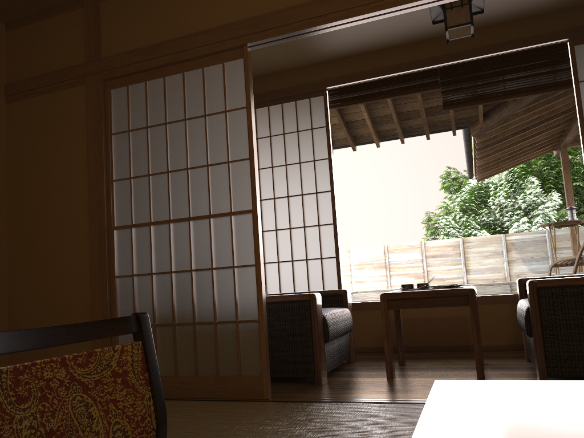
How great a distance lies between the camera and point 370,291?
31.5 ft

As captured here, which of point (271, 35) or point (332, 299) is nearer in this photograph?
point (271, 35)

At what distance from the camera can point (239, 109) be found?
9.33 feet

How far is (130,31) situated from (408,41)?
223 cm

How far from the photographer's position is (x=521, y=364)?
124 inches

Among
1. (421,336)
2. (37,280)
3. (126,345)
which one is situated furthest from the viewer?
(421,336)

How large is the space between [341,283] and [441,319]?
0.84m

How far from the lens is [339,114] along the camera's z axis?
5419 millimetres

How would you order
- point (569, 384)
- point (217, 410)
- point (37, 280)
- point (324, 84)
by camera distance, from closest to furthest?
point (569, 384)
point (217, 410)
point (37, 280)
point (324, 84)

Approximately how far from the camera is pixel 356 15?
2.61m

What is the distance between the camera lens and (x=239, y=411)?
2.42 m

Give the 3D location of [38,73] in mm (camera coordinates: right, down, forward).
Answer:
(-1684, -1035, 3359)

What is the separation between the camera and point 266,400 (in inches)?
103

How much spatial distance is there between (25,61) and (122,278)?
3.66 metres

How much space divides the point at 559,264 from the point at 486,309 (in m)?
2.29

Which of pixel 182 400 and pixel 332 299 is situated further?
pixel 332 299

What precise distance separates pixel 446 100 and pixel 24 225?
3.30 meters

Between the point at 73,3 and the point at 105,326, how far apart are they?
2941 mm

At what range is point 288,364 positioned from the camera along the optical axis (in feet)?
9.71

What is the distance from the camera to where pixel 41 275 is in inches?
126

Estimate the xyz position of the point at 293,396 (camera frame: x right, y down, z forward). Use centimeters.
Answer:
(1, 88, 268)

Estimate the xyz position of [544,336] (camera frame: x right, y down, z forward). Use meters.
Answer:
(1.26, 0.53, 2.51)

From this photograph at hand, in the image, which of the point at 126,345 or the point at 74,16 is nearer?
the point at 126,345
